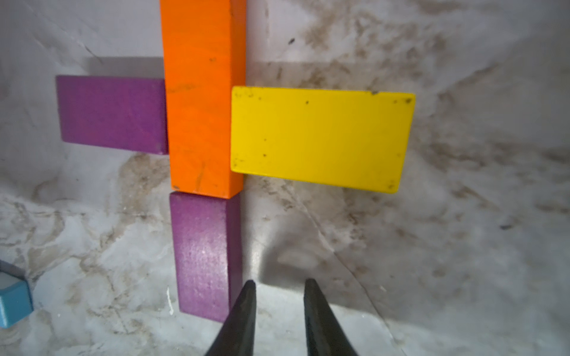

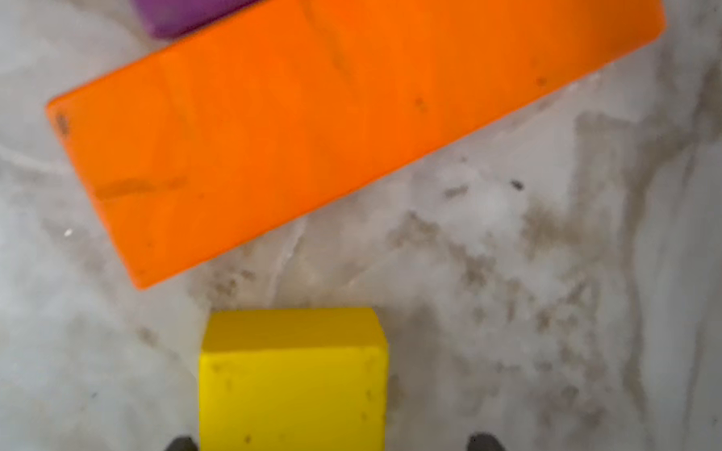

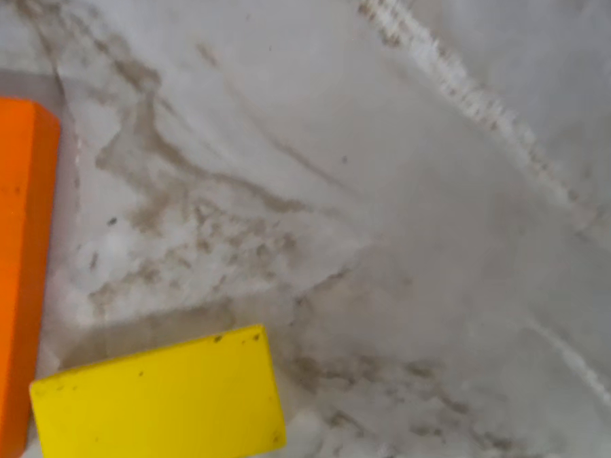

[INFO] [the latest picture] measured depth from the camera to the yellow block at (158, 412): 112 millimeters
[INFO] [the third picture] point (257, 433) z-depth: 113 millimeters
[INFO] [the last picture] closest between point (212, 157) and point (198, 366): point (198, 366)
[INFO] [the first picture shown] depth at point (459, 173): 73 millimeters
